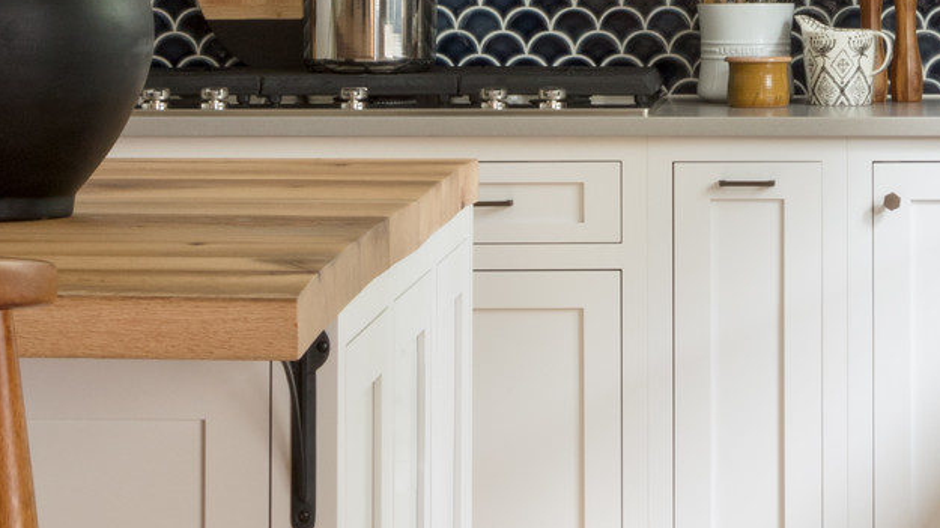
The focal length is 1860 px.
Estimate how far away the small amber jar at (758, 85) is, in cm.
332.0
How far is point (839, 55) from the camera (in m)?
3.381
